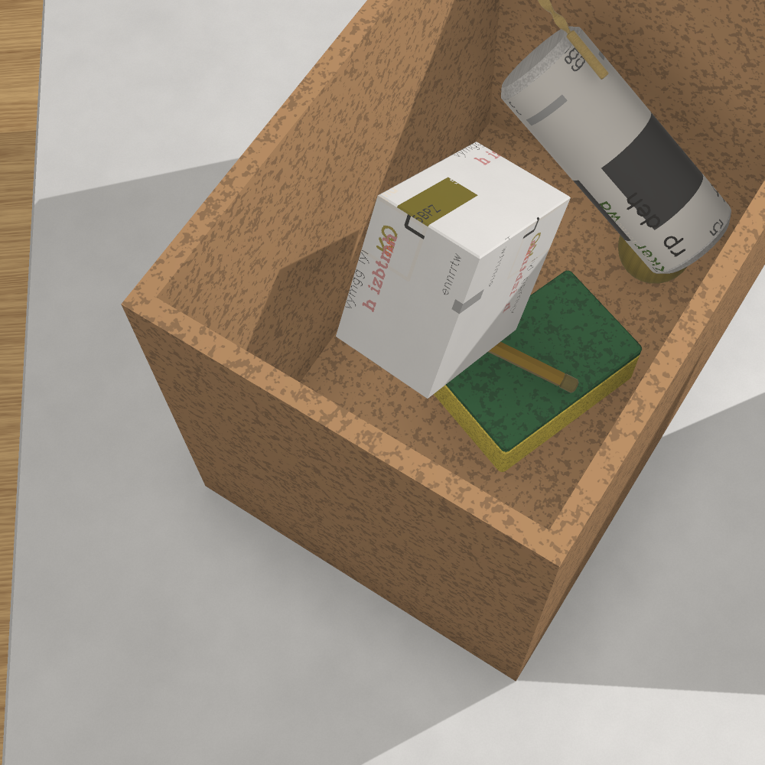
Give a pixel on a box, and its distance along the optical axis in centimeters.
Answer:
[449,265], 57.2 centimeters

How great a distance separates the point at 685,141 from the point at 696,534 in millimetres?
216

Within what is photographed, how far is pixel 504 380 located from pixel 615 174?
123mm

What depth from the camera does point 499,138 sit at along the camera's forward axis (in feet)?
2.59

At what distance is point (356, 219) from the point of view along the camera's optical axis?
0.67 meters

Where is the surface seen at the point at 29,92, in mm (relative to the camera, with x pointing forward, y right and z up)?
(1918, -534, 440)

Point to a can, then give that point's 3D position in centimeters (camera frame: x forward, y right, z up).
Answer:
(616, 154), at (64.4, 11.9, 11.6)

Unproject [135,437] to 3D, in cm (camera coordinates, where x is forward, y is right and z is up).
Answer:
(71.8, -14.0, -3.1)

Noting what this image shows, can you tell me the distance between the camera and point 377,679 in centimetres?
66.0

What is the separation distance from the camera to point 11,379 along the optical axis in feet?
5.66

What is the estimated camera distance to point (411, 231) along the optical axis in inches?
22.70

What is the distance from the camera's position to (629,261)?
28.47 inches

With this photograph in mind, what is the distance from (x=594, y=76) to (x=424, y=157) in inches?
4.67

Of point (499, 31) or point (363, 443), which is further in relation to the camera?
point (499, 31)

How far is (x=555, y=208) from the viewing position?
611 mm

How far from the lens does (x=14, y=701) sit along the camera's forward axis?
660 mm

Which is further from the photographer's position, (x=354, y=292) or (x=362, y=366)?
(x=362, y=366)

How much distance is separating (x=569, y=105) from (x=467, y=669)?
11.59 inches

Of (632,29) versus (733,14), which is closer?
(733,14)
